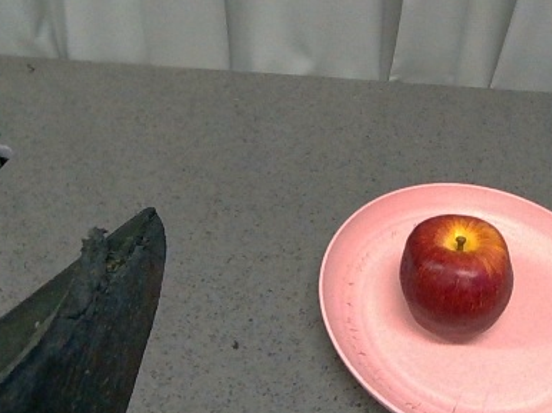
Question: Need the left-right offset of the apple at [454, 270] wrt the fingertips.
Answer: Something like 6 centimeters to the right.

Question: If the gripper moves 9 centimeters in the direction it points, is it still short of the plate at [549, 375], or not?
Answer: Yep.

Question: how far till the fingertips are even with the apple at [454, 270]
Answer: Approx. 19 centimeters.

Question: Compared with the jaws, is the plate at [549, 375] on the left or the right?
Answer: I'm going with right.

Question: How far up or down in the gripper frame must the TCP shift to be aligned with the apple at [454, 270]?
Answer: In the end effector's frame, the vertical correction needed to align with the apple at [454, 270] is 20 centimeters down.

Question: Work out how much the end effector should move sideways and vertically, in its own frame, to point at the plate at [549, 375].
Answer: Shift 13 centimeters to the right and 27 centimeters down.

